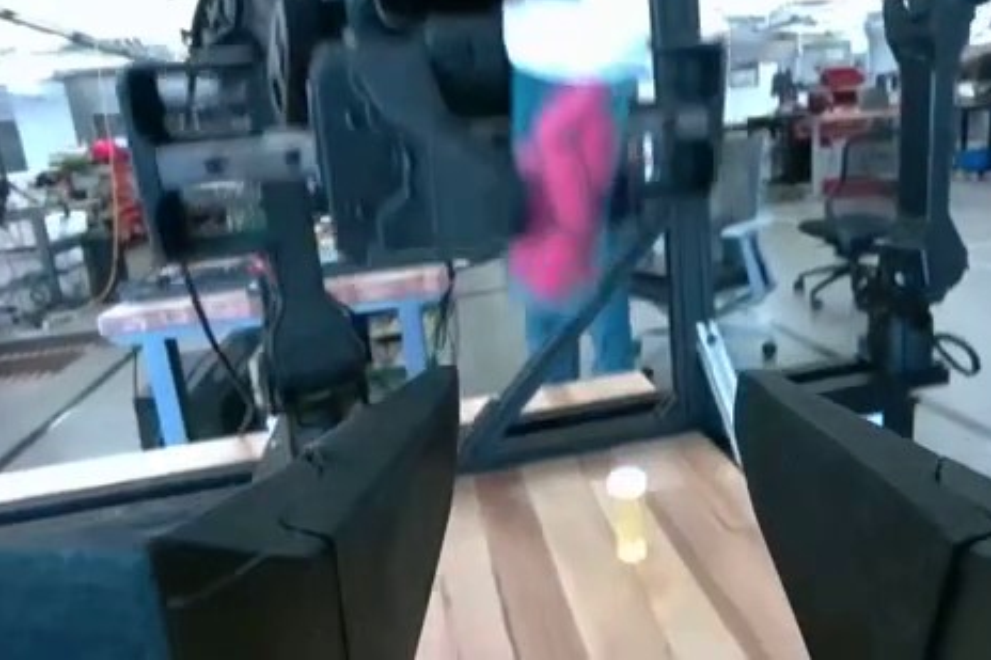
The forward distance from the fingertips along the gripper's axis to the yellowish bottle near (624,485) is 32.1 cm.
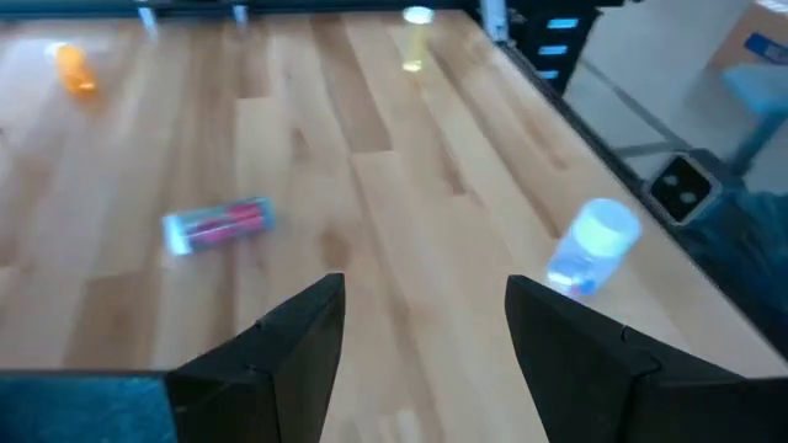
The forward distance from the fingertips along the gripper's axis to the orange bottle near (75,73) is 29.9 cm.
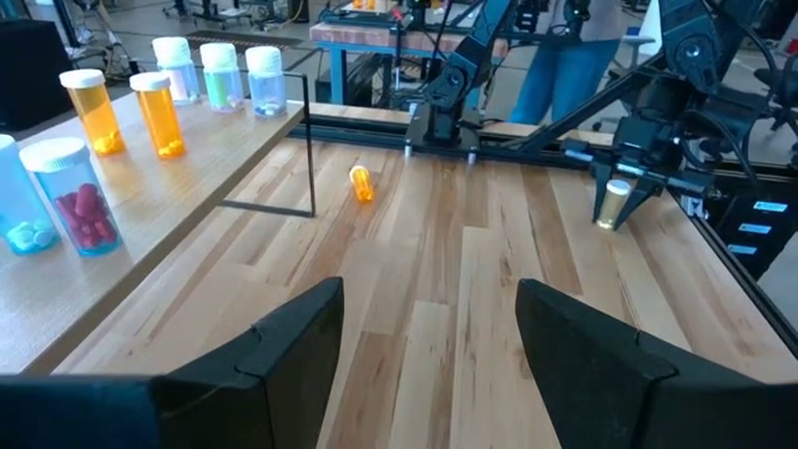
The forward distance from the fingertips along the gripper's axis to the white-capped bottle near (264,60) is 32.8 cm.
